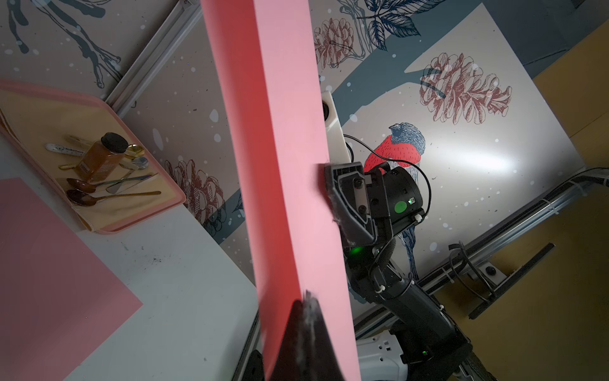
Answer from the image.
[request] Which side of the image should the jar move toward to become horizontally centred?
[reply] Right.
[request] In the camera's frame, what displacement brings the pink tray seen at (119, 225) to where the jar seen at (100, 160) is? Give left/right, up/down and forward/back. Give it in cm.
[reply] 3.2 cm left; 12.6 cm up; 0.9 cm back.
